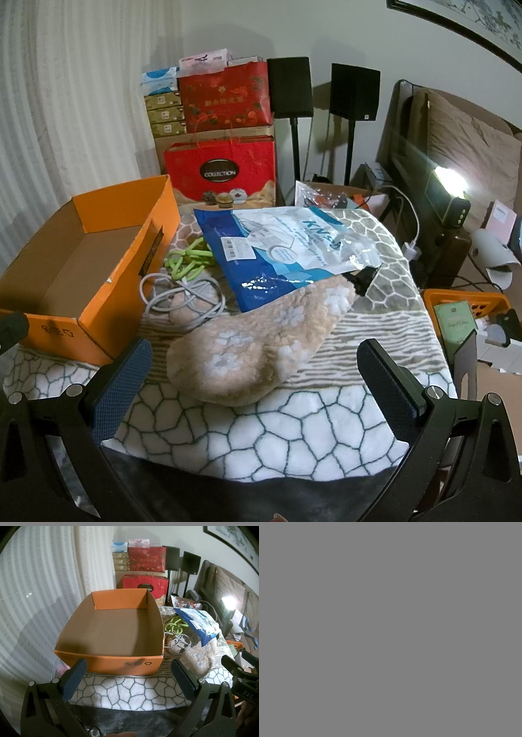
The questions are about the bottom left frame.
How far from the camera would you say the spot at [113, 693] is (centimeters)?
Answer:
It's 20.0 cm away.
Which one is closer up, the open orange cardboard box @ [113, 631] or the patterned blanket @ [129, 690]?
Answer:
I'd say the patterned blanket.
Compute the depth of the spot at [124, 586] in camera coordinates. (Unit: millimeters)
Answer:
Its depth is about 672 mm.
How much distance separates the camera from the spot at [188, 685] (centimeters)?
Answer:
About 6.3 cm from the camera.
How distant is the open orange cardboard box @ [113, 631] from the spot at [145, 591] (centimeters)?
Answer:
Best guess: 20.3 cm.
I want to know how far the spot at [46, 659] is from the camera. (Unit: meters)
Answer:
It's about 0.350 m away.
